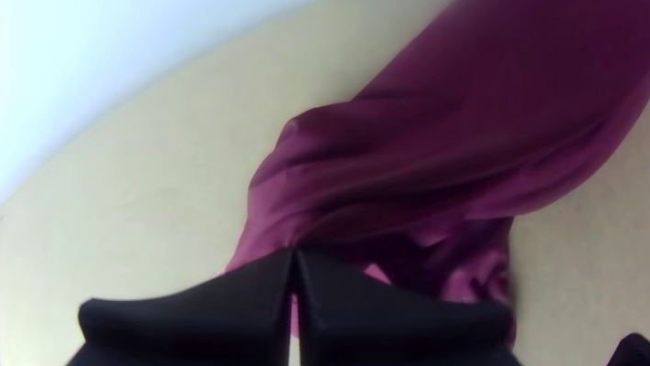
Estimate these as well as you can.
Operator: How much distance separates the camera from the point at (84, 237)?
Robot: about 0.235 meters
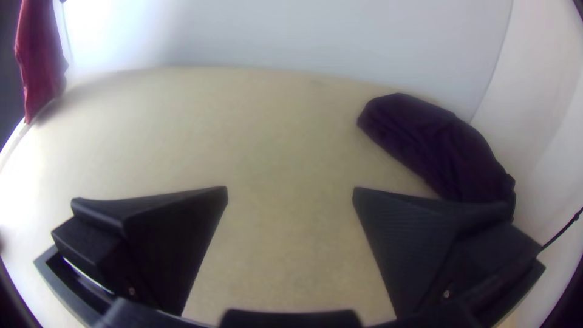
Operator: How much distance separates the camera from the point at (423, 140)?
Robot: about 0.234 meters
